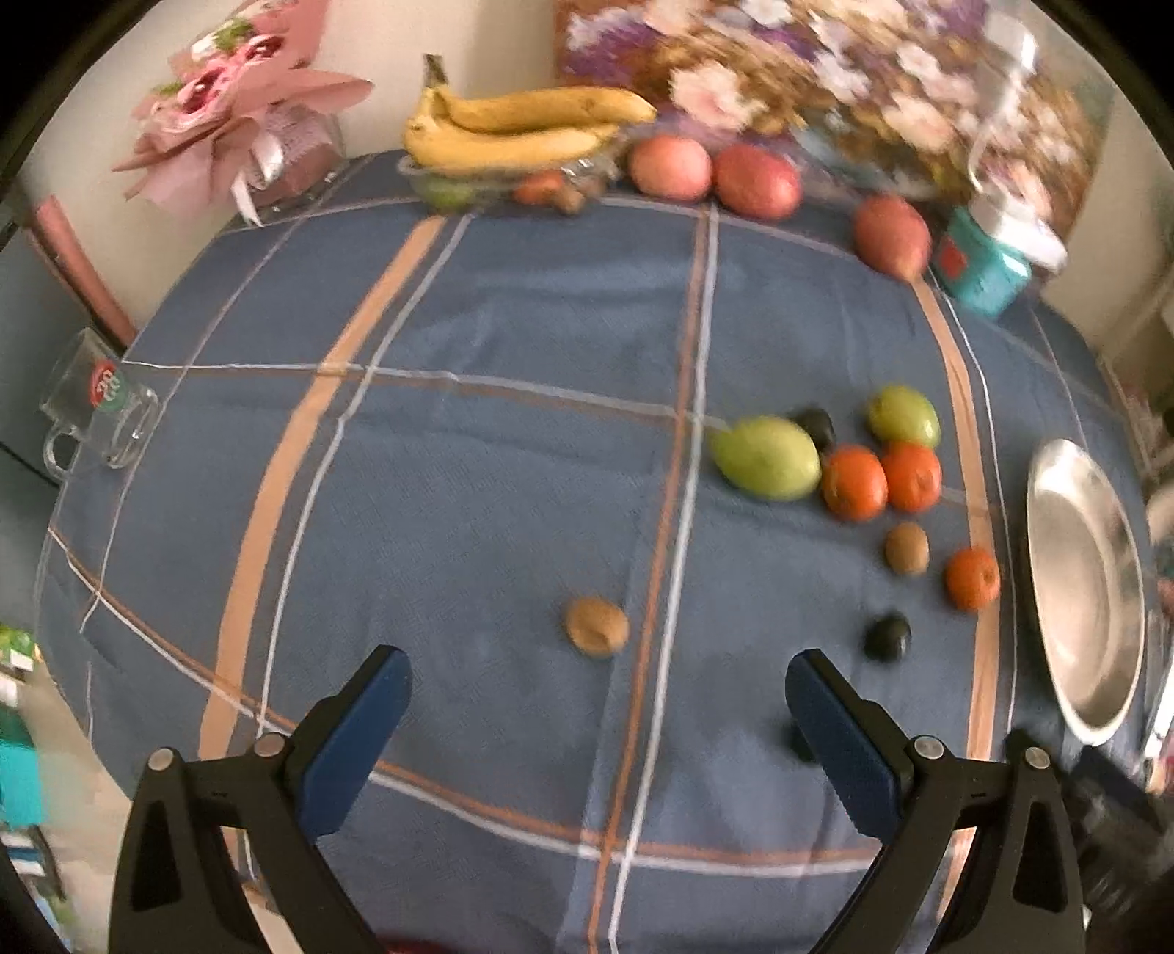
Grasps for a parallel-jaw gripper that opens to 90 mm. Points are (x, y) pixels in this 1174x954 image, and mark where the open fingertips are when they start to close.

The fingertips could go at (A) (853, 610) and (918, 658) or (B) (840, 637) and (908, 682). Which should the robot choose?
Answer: A

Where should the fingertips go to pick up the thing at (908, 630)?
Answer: [[877, 595], [891, 684]]

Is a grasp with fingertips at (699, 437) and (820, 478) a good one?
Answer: No

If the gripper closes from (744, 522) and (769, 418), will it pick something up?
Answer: Yes

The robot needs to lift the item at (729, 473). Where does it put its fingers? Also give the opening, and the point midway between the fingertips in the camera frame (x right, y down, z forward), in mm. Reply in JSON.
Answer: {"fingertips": [[754, 411], [773, 535]], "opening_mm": 71, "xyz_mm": [86, -23, 216]}

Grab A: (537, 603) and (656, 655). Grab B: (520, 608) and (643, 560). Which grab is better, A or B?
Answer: A

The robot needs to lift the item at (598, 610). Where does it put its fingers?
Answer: [[543, 623], [651, 632]]

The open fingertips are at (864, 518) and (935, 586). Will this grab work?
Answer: No

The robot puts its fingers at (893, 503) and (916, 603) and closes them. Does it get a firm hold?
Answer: No

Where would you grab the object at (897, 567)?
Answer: [[864, 569], [933, 537]]

